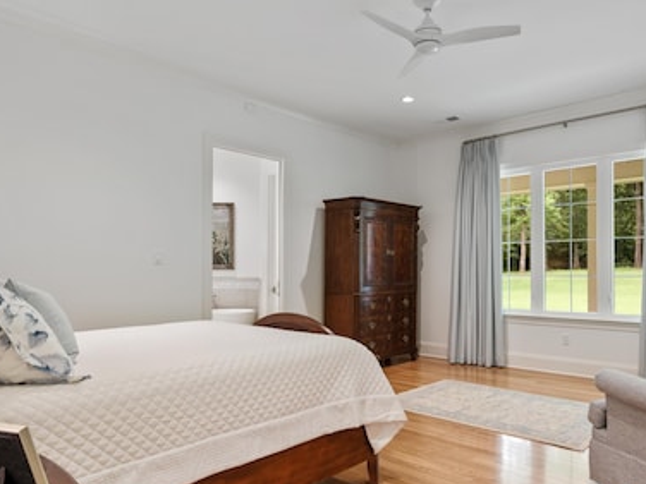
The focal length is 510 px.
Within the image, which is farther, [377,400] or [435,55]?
[435,55]

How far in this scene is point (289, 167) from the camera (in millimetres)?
5169

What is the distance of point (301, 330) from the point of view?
2.99 m

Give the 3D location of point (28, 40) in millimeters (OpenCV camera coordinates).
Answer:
(-1897, -1301, 3522)

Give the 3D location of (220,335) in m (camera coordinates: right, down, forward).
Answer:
(-0.54, 0.51, 2.74)

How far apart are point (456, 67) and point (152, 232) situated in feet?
8.97

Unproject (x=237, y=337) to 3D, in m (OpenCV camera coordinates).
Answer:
(-0.44, 0.50, 2.66)

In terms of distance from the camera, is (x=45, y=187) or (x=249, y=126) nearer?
(x=45, y=187)

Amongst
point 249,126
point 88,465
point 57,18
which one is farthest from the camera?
point 249,126

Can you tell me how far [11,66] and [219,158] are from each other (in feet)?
9.86

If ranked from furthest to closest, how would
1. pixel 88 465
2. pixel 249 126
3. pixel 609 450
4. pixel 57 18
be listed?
pixel 249 126 > pixel 57 18 > pixel 609 450 > pixel 88 465

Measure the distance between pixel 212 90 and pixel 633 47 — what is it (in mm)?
3331

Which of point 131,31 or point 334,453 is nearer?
point 334,453

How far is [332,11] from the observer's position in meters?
3.24

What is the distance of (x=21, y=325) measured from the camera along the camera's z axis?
165 centimetres

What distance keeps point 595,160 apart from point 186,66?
388 cm

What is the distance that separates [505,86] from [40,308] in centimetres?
401

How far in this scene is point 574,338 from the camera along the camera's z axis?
485cm

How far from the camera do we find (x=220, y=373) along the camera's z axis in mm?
1957

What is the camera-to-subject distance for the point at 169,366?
1890 mm

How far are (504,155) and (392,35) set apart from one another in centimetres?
258

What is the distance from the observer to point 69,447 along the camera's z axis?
1508mm

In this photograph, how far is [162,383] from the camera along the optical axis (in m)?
1.79
